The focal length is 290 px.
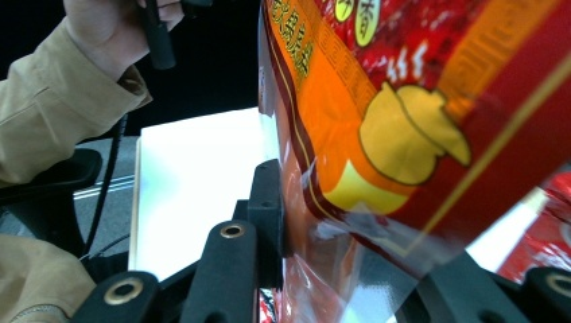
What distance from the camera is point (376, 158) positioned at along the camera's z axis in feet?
0.149

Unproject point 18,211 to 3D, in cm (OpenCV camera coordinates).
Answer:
(-41.4, 7.9, 45.1)

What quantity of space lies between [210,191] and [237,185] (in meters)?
0.040

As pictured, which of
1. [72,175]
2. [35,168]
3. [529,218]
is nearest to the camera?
[529,218]

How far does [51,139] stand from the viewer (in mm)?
359

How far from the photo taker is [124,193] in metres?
1.360

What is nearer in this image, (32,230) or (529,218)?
(529,218)

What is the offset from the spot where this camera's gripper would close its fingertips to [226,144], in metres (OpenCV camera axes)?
(-0.111, -0.036, 0.402)

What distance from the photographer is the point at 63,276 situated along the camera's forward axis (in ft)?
1.080

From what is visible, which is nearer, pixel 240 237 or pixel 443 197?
pixel 443 197

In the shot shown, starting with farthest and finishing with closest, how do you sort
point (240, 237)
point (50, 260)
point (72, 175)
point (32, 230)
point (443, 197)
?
point (32, 230), point (72, 175), point (50, 260), point (240, 237), point (443, 197)

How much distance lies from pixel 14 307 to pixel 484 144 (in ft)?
1.433

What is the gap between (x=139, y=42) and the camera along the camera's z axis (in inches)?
12.45

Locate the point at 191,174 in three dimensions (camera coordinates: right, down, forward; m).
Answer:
(-0.146, 0.020, 0.460)

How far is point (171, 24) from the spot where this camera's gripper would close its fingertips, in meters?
0.277

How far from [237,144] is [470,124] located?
1.611 feet

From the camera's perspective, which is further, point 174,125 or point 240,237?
point 174,125

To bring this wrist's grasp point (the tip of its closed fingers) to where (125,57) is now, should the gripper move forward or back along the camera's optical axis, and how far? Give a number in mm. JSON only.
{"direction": "forward", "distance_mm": 212}

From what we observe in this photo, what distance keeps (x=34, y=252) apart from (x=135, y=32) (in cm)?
29.6

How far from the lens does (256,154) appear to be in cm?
49.4

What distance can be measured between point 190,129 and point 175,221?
0.210 metres

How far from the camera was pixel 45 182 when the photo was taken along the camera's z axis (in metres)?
0.434

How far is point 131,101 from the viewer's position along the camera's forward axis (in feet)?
1.195

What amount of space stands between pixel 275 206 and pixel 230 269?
23mm

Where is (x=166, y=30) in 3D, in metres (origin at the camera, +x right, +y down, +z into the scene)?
(-0.123, -0.137, 0.303)

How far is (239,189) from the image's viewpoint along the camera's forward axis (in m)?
0.434

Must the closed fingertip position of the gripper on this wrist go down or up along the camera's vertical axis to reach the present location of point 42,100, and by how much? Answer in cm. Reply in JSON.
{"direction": "up", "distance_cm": 7.5}
